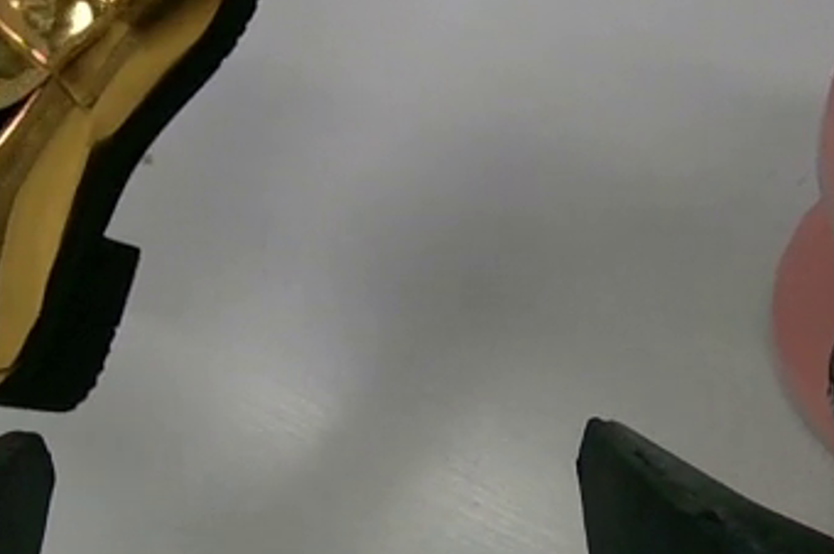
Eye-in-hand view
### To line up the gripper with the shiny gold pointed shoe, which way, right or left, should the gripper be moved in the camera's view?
left

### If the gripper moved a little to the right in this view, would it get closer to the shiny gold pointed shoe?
no

